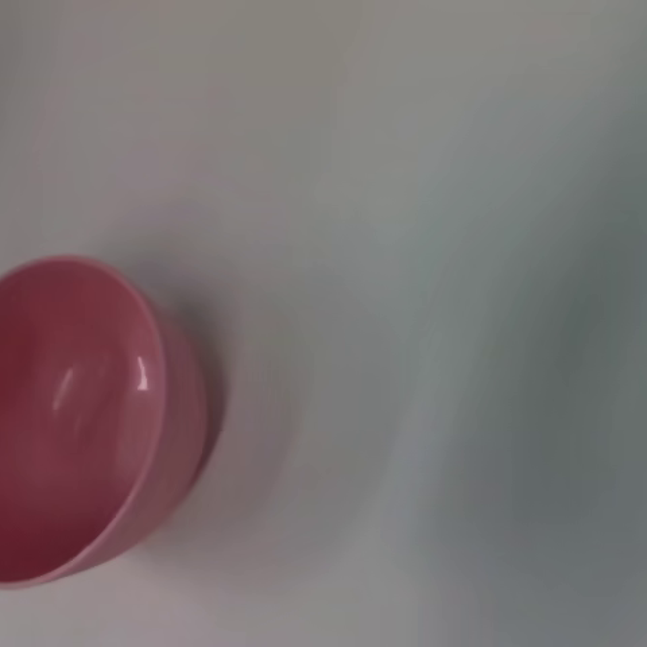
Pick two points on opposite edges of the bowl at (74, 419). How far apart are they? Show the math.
Real size: about 12.5 cm
Edge pixels: (99, 263), (99, 564)
Size in pixels = 564 - 263 = 301 px
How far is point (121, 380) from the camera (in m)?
0.42
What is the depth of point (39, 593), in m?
0.43
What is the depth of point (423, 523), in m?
0.39
